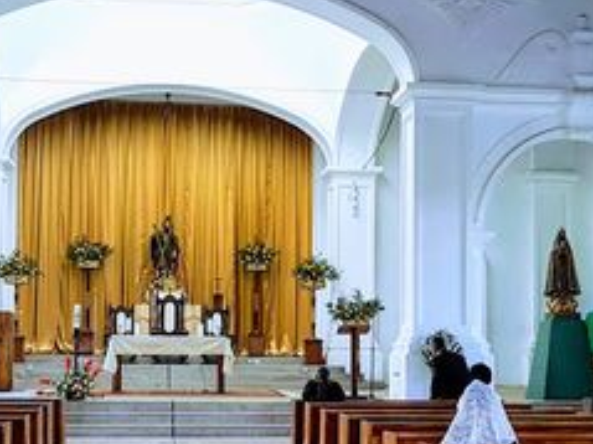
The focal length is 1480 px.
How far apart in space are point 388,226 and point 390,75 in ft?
9.23

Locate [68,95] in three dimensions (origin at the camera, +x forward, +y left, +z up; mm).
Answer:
(22382, 3441, 1909)

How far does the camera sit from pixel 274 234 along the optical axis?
25.6 meters

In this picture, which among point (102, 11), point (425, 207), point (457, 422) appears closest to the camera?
point (457, 422)

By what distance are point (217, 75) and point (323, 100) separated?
5.55 feet

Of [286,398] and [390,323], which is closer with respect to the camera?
[286,398]

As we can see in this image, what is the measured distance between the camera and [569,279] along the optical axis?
57.0ft

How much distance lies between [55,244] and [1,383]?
294 inches

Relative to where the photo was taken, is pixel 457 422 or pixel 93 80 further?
pixel 93 80

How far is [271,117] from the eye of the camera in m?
25.7

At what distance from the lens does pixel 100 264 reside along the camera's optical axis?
24752mm

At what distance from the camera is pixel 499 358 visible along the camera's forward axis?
22184 mm

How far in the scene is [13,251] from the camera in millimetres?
22935

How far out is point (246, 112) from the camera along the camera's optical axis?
25721 millimetres

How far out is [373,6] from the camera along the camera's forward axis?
1679 cm

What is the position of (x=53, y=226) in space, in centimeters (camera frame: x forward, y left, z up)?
(2518, 412, -8)

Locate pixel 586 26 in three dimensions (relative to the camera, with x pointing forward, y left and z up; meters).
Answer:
(16.93, -3.33, 2.25)

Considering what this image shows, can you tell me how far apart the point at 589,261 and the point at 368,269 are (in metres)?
3.38

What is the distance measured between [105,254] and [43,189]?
1606 mm

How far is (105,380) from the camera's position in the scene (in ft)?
69.4

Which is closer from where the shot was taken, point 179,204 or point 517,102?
point 517,102

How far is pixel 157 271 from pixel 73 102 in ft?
11.3

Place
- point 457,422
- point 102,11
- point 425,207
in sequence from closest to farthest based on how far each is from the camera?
point 457,422 → point 425,207 → point 102,11
